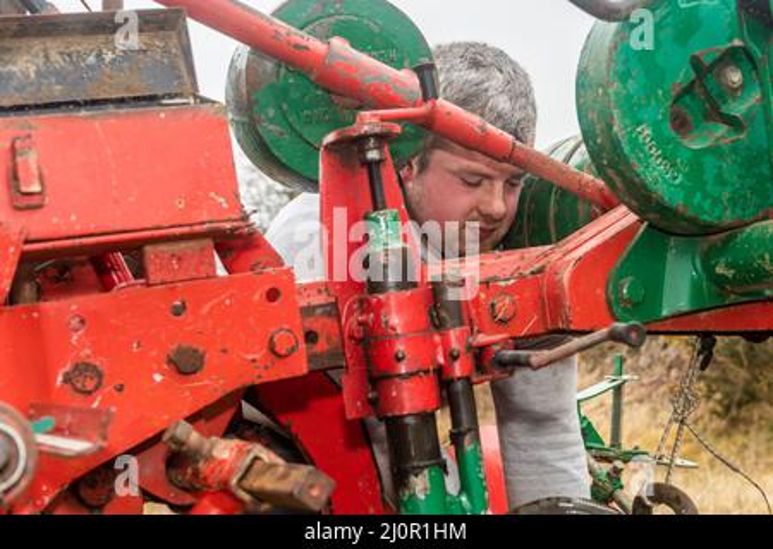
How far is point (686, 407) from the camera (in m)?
2.508
